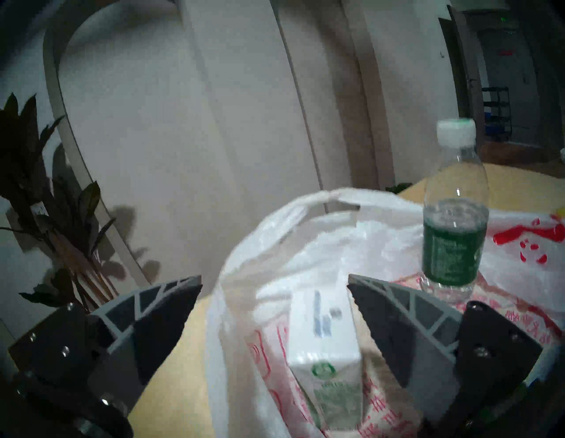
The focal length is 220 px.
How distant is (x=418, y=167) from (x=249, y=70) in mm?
1791

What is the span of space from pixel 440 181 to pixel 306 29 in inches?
71.23

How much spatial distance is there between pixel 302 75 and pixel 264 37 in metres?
0.436

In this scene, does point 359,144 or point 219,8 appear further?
point 359,144

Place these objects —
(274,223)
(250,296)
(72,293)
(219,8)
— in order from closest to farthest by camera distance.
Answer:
(250,296) < (274,223) < (72,293) < (219,8)

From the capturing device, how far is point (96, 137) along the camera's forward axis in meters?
1.022

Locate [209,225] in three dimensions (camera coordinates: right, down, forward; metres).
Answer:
(-0.463, 0.049, 1.429)

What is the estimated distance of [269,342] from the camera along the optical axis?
0.215 metres

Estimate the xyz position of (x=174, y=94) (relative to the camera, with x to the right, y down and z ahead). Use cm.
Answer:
(-60.1, -71.5, 114.5)

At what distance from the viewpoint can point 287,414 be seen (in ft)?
0.506

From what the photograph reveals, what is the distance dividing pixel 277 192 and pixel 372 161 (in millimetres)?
1111

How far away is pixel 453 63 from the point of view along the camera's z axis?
7.598ft

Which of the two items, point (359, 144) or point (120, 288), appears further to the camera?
point (359, 144)

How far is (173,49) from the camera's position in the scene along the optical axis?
3.510ft

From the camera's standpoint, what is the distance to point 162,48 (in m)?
1.041

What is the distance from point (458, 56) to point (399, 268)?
4.033 meters

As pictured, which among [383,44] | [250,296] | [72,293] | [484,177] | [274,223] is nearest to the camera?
[484,177]

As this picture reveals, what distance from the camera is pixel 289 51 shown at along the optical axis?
137.3cm

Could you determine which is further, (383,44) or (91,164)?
(383,44)

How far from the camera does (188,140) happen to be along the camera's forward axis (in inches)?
49.02

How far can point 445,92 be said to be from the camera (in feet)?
7.669

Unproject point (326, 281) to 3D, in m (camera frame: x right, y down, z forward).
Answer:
(0.060, 0.080, 0.264)

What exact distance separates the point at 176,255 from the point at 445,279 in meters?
1.466
